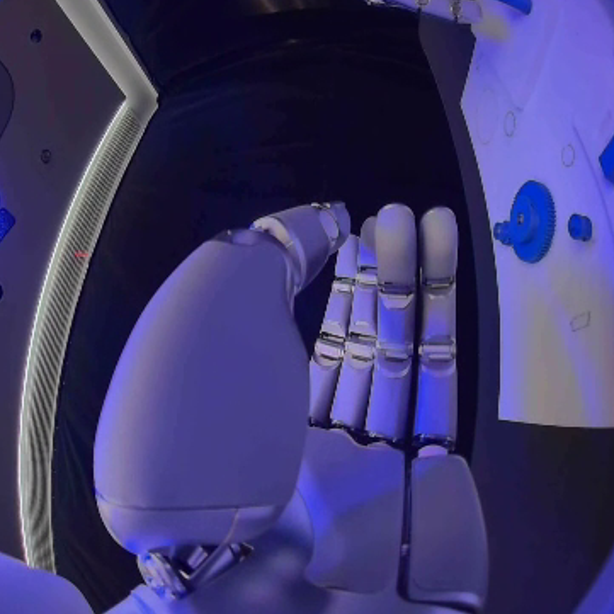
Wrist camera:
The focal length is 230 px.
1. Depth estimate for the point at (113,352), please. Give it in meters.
0.888
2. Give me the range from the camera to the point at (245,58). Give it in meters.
0.945
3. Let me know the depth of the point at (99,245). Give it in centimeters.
108.0
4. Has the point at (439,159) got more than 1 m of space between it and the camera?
no
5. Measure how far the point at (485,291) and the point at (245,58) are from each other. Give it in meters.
1.390
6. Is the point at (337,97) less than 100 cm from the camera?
yes
